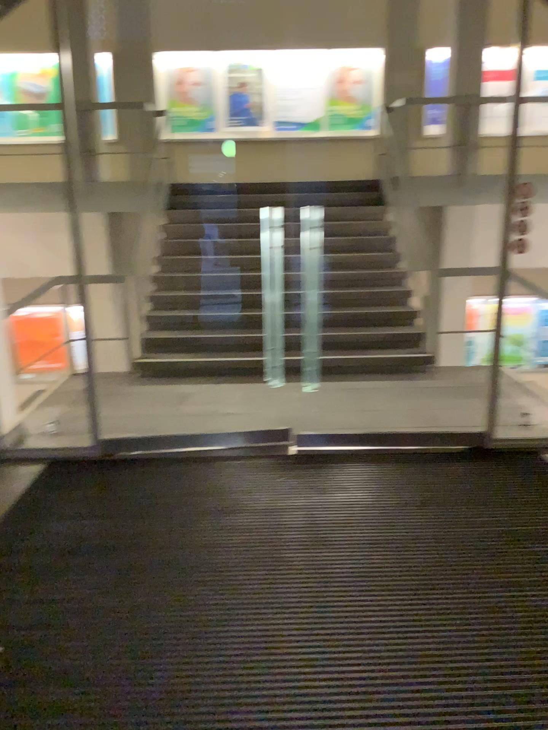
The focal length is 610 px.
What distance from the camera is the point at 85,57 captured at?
3.35 metres

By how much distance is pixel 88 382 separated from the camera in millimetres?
4047

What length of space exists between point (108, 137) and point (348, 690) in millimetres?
3067

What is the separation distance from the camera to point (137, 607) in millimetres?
2426

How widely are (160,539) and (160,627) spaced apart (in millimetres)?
643

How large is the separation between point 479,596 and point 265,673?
3.13 ft

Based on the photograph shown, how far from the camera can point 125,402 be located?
4859mm

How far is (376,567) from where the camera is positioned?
2.68 metres

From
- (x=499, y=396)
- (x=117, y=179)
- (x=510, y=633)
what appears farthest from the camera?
(x=499, y=396)

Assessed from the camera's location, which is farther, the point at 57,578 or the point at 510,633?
the point at 57,578

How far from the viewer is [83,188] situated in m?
3.53

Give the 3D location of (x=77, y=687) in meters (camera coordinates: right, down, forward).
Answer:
(-0.66, 1.11, 2.03)

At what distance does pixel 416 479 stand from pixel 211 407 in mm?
1783

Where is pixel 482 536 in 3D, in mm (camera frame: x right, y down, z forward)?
(1002, 858, 2902)

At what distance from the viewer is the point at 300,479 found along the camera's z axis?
3.59m

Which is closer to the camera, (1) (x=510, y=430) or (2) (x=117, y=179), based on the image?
(2) (x=117, y=179)

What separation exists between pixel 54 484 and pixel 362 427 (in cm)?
204

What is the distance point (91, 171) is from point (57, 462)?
1793 mm

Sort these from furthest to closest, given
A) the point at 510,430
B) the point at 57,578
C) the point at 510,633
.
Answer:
the point at 510,430, the point at 57,578, the point at 510,633

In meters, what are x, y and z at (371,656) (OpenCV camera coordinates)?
(0.35, 1.06, 2.16)

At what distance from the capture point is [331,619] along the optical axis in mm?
2354

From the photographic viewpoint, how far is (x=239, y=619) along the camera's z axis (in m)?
2.36
